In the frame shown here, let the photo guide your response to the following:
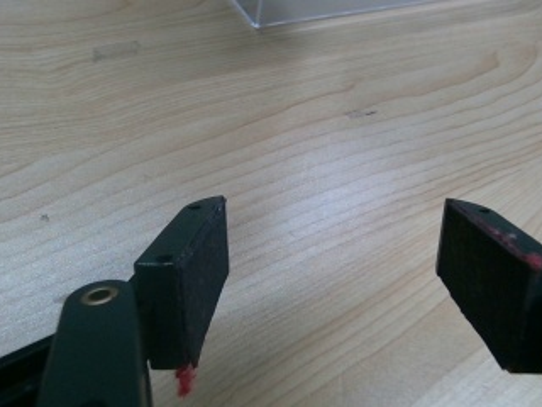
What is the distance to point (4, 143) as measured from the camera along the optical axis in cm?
14.5

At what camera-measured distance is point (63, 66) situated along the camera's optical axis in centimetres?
17.0

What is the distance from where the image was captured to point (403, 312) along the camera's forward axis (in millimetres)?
138

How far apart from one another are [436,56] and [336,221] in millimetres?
156

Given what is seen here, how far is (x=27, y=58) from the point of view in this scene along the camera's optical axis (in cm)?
16.9

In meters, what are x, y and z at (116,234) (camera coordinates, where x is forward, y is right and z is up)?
(0.135, -0.055, -0.011)

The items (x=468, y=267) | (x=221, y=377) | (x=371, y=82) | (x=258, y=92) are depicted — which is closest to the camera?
(x=468, y=267)

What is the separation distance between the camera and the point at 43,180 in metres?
0.140

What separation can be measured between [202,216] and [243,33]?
15.7cm

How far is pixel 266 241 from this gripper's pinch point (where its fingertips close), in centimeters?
3.9

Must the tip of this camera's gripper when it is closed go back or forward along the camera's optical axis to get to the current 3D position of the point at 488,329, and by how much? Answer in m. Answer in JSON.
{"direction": "back", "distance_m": 0.036}

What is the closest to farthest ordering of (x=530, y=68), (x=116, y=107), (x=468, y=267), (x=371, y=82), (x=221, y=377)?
(x=468, y=267), (x=221, y=377), (x=116, y=107), (x=371, y=82), (x=530, y=68)

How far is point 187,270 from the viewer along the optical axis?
0.071m

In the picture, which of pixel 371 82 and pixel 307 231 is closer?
pixel 307 231

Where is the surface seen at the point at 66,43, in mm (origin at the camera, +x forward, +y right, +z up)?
(178, -96, 75)

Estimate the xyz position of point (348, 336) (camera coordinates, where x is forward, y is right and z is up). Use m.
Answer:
(0.130, 0.028, -0.048)

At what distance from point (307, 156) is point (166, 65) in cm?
8.3

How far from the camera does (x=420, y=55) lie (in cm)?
23.2

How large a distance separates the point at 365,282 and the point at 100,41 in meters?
0.167

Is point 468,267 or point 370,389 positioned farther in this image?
point 370,389

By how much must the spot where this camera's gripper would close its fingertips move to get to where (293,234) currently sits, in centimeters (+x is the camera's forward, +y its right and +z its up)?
(3.6, -0.9, -0.6)

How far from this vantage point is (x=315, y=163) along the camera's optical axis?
0.169 m

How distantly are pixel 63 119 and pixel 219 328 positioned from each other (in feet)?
0.350

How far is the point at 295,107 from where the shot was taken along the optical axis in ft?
0.608

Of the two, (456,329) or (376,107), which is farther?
(376,107)

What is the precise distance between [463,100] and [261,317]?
18.1 centimetres

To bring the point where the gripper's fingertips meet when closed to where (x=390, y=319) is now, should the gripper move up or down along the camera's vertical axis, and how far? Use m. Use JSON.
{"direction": "down", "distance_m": 0.037}
